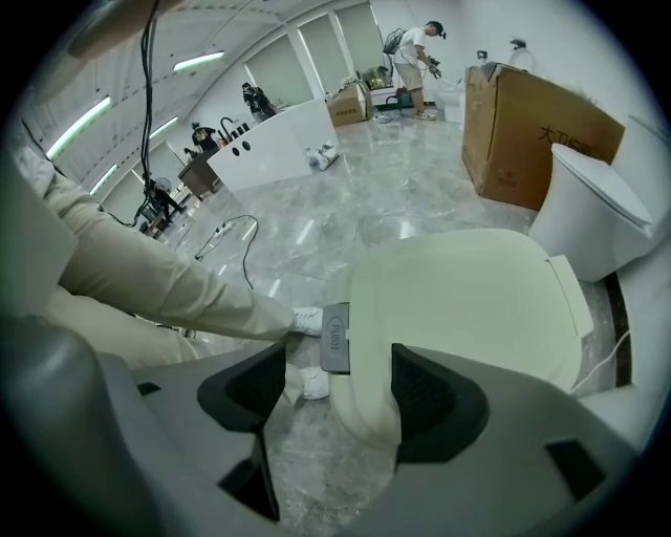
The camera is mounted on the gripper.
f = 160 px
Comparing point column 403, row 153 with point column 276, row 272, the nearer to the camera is point column 276, row 272.
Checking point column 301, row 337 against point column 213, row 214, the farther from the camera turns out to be point column 213, row 214.
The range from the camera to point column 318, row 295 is 62.2 cm.
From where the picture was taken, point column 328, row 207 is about 90.4 cm away.
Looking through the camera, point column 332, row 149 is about 121.3 cm away.
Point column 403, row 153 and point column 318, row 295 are 124.7 cm apart.
